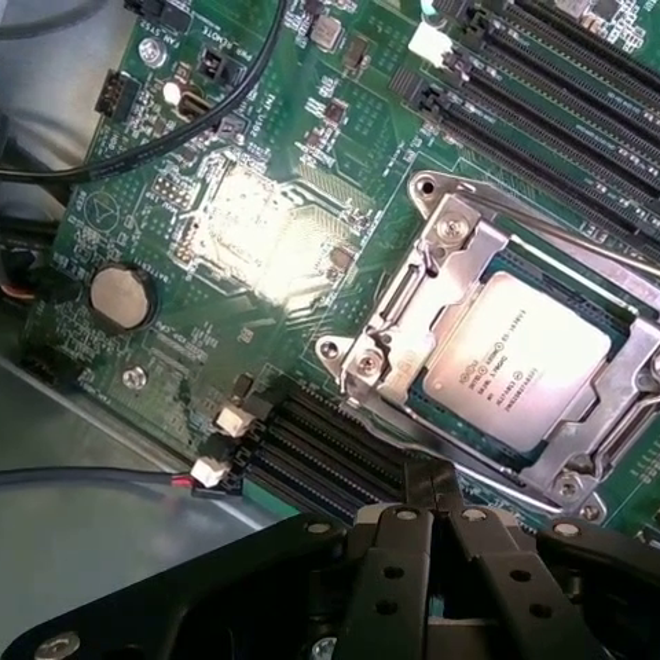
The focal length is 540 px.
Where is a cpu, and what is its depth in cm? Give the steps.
Pixel: (524, 363)
Edge pixels: (472, 424), (558, 301)
Apparent span = √((558 − 472)² + (424 − 301)²) = 150 px
Real span ≈ 4.2 cm
Distance from the camera = focal length × real span / apparent span = 540 × 4.2 / 150 = 15.1 cm
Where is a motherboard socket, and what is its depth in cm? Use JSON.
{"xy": [454, 246], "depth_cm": 14.7}
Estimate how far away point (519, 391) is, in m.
0.151
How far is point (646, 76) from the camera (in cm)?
13.0
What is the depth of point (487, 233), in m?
0.143
